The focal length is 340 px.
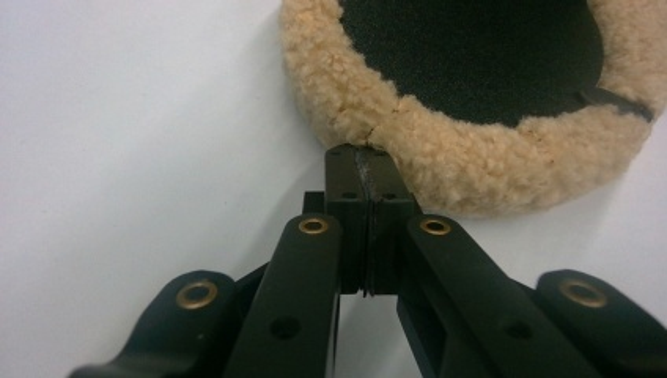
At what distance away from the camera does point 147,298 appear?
3.77 inches

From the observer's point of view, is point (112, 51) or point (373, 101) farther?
point (112, 51)

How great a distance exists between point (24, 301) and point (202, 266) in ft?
0.155

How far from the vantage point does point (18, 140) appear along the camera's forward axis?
112 mm

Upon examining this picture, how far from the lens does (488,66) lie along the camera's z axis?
9.9 centimetres

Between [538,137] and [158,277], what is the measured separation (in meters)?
0.111

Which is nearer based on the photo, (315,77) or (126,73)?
(315,77)

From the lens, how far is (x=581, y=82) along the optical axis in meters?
0.096

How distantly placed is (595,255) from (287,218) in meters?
0.103

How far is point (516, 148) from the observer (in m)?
0.085

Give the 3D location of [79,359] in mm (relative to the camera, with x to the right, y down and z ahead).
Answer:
(-66, 45, 88)

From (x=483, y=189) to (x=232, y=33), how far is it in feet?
0.383

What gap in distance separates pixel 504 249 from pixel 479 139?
1.76 inches

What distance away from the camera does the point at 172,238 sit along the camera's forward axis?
0.103 meters

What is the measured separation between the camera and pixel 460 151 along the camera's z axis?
86 mm

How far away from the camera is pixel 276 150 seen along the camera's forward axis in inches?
4.70

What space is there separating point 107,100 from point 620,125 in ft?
0.527

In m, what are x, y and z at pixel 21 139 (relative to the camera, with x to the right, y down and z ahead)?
(-0.104, -0.016, 0.113)

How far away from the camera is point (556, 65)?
9.9 cm

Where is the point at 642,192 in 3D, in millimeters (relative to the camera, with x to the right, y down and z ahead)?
(115, 2, 125)
